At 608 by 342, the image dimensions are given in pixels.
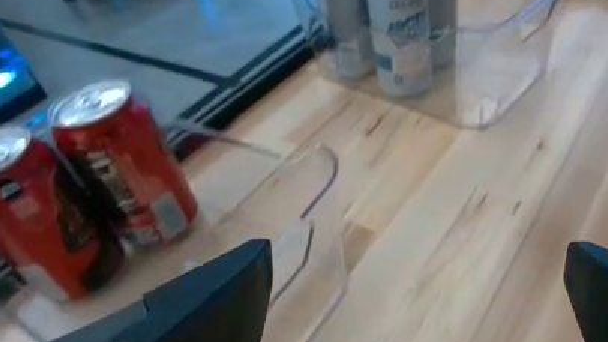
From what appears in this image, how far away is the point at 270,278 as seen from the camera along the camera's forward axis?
108 millimetres

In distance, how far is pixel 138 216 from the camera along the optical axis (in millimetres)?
384

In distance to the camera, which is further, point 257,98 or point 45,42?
point 45,42

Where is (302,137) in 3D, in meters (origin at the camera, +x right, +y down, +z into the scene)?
(0.000, -0.033, 0.491)

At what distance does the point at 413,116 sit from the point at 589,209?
0.191 m

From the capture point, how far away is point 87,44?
302.8cm

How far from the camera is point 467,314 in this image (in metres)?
0.306

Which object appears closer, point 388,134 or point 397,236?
point 397,236

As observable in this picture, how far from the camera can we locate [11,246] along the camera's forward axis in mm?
339

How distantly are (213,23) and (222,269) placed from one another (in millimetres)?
2990

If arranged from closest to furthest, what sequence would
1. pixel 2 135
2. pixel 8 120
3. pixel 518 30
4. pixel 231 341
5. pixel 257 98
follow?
pixel 231 341 → pixel 2 135 → pixel 518 30 → pixel 257 98 → pixel 8 120

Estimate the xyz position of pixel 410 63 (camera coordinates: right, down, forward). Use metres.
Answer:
(0.105, -0.105, 0.466)

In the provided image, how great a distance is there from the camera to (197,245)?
0.412 m

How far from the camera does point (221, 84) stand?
233.6cm

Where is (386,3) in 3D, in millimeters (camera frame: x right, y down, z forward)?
(75, -150, 432)

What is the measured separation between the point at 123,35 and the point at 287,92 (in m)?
2.754

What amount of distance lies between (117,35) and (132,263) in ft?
9.576

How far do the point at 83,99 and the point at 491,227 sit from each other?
1.008 feet

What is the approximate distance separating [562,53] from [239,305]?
53.3cm

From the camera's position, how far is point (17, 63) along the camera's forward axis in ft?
8.302

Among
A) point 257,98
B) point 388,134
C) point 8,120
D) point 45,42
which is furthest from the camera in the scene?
point 45,42

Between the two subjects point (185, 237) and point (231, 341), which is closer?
point (231, 341)

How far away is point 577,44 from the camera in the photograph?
510mm
